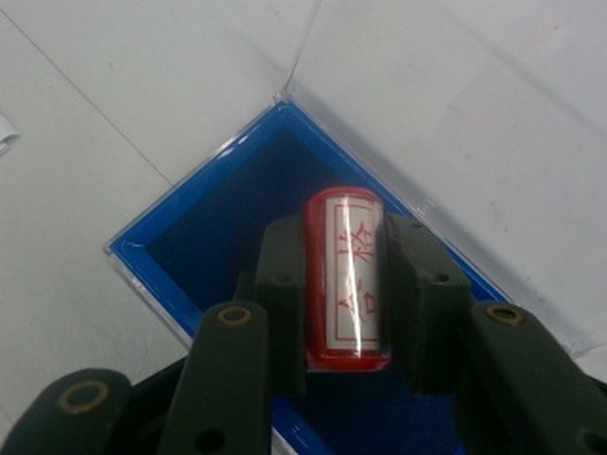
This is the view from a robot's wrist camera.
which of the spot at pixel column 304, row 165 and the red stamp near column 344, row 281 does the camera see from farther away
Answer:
the spot at pixel column 304, row 165
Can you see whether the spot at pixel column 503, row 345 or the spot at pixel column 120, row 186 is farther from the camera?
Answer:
the spot at pixel column 120, row 186
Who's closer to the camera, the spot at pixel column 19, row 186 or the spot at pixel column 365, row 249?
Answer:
the spot at pixel column 365, row 249
